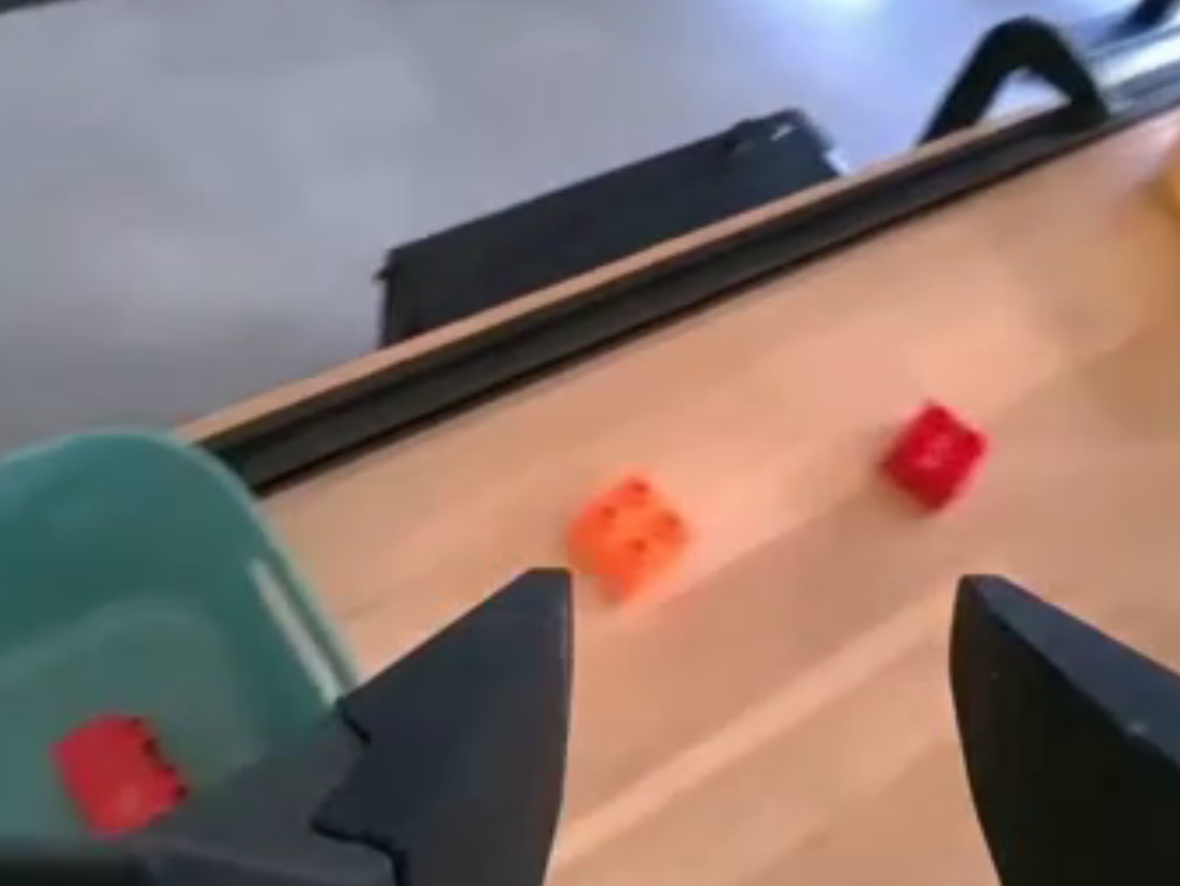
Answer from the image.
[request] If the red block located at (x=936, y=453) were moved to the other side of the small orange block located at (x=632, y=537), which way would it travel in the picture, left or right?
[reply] left
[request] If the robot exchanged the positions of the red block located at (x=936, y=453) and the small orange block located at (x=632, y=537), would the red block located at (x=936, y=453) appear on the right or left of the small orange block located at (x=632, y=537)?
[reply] left
